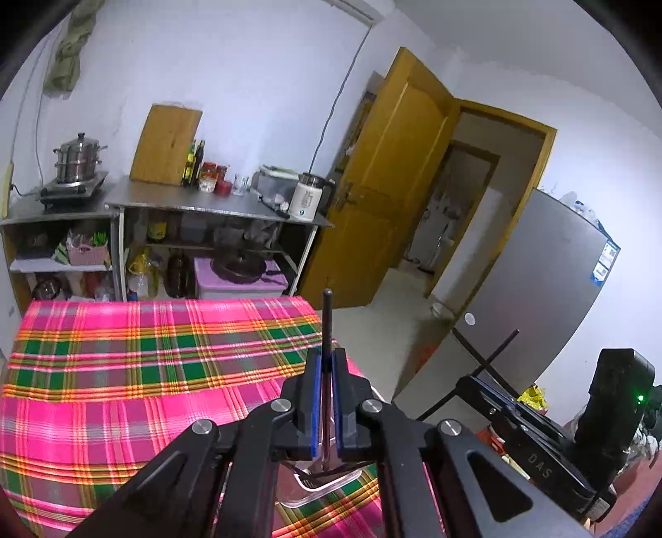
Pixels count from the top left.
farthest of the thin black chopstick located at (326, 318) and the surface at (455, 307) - the surface at (455, 307)
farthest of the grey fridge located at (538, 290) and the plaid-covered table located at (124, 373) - the grey fridge
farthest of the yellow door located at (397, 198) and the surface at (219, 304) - the yellow door located at (397, 198)
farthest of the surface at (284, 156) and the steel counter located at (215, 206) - the surface at (284, 156)
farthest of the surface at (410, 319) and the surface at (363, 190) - the surface at (410, 319)
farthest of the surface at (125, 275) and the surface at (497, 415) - the surface at (125, 275)
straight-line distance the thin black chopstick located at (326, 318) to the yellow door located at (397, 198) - 178.6 cm
